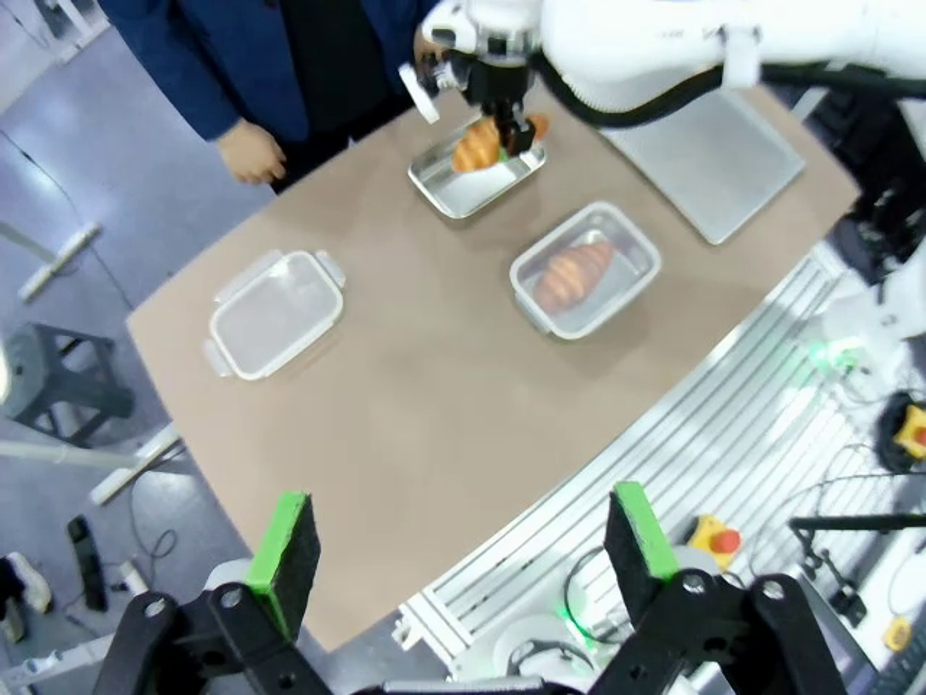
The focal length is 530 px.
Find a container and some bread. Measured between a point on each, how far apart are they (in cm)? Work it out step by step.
Container: pixel (634, 267), depth ≈ 71.9 cm
Bread: pixel (576, 268), depth ≈ 69.1 cm
Difference in the image plane ≈ 9.3 cm
Depth difference = 71.9 − 69.1 = 2.8 cm
Total distance = √(difference in the image plane² + depth difference²) = √(9.3² + 2.8²) = 9.7 cm
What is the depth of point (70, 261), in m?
1.726
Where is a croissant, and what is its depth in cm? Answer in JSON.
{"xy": [478, 151], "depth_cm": 62.6}
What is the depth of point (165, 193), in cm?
178.3
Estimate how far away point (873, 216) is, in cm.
165.4
